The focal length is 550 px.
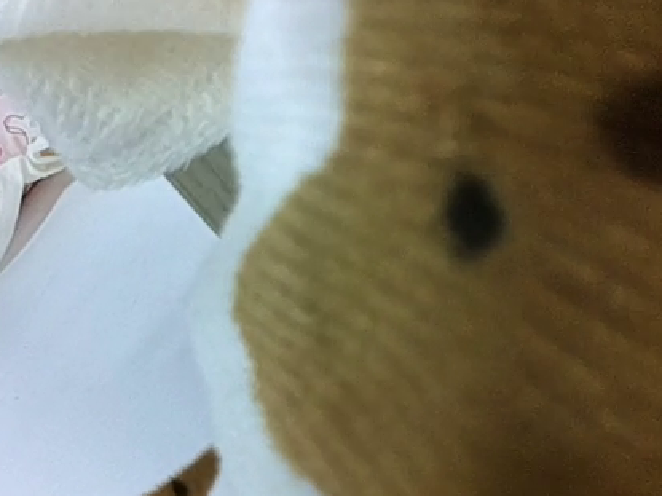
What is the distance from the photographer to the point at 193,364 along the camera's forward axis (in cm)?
20.1

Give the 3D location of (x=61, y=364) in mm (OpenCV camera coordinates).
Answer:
(-126, 53, 231)

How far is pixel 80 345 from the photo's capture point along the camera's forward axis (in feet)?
0.763

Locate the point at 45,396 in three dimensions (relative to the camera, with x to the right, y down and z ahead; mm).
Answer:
(-132, 67, 224)

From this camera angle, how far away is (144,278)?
0.241 metres

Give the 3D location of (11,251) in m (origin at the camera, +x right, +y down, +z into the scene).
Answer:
(-0.196, 0.000, 0.299)

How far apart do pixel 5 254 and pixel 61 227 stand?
0.044 meters

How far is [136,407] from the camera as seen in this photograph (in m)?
0.200

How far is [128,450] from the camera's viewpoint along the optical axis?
0.621 ft

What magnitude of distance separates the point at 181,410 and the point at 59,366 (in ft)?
0.268

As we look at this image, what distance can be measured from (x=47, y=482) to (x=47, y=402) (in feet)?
0.129

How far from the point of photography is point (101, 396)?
8.28 inches

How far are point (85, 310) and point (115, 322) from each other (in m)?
0.026

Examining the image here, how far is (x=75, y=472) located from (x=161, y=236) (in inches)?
4.53

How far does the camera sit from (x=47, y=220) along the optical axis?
1.010 ft

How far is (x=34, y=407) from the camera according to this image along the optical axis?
0.729 feet

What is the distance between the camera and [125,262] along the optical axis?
25.3 centimetres
